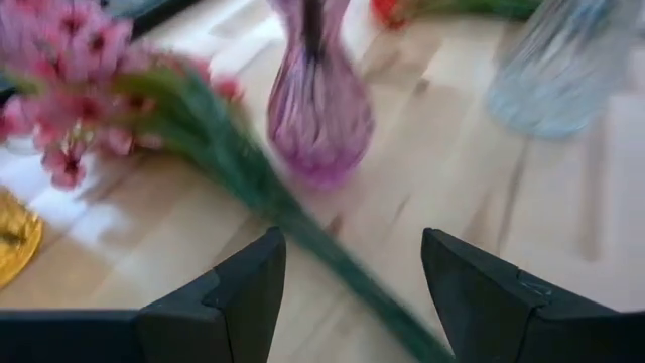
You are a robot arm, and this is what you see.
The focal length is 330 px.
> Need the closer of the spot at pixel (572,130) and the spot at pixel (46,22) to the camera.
The nearer one is the spot at pixel (46,22).
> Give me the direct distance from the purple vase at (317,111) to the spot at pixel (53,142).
I'd say 150 millimeters.
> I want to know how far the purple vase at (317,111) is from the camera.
Roughly 163 millimeters from the viewpoint.
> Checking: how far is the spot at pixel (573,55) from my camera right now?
It's about 181 millimeters away.
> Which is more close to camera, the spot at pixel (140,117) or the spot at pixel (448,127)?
The spot at pixel (140,117) is closest.
